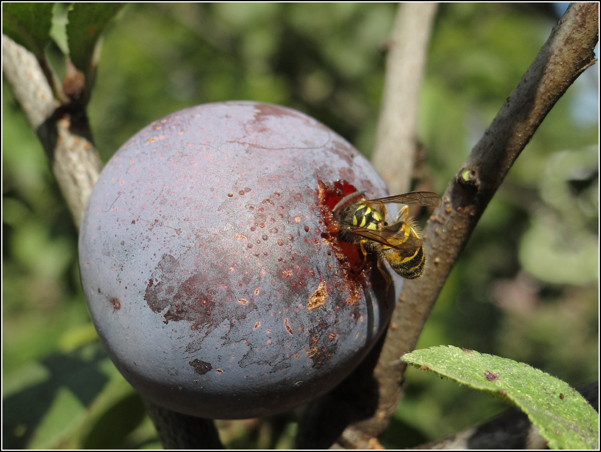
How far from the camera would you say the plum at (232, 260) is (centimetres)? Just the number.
9.8
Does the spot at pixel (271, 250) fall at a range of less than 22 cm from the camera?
Yes
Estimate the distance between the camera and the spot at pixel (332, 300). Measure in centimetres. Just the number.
10.2
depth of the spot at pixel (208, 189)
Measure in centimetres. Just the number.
10.1
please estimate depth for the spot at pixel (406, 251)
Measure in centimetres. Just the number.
10.4
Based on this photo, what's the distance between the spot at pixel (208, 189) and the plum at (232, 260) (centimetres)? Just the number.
1.0
